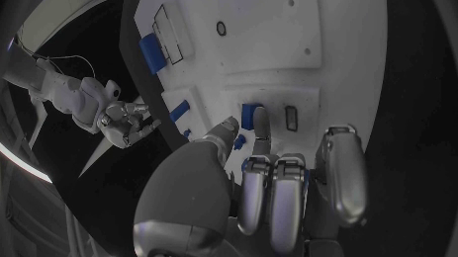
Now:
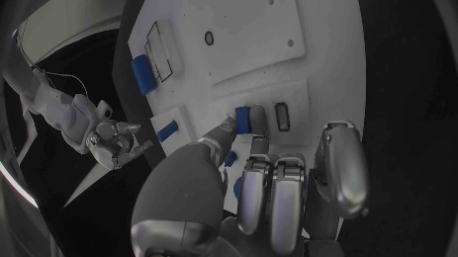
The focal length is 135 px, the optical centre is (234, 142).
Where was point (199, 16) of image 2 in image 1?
[210, 3]
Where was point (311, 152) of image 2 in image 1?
[312, 153]
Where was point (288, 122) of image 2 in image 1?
[296, 123]
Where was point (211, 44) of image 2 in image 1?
[223, 35]
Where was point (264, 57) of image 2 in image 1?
[278, 60]
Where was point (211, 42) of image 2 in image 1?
[223, 33]
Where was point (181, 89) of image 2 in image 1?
[192, 71]
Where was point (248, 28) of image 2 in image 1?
[264, 26]
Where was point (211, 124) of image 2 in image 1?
[222, 108]
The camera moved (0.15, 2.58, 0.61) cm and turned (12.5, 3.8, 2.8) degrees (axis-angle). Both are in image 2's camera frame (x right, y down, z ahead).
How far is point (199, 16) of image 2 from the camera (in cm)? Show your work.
In image 1: (210, 3)
Lens distortion: too large to triangulate
Depth: about 12.0 cm
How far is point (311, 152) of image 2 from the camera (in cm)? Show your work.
In image 1: (312, 153)
Lens distortion: too large to triangulate
Depth: about 13.0 cm
